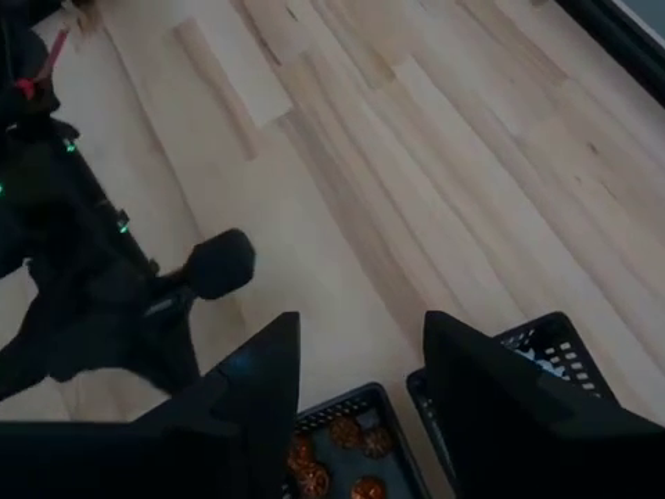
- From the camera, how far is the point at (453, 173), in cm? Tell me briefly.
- The point at (453, 173) sits 38.8 centimetres from the camera.
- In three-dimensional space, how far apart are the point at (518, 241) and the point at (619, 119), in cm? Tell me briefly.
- Straight-line distance, the point at (518, 241) to the point at (619, 119): 13.5 centimetres.
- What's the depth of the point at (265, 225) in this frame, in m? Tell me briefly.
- The point at (265, 225) is at a depth of 0.407 metres.
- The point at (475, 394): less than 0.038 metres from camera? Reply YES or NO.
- NO
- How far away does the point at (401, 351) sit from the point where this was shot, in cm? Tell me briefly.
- Looking through the camera, the point at (401, 351) is about 35.5 centimetres away.
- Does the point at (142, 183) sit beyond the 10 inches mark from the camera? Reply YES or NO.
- YES
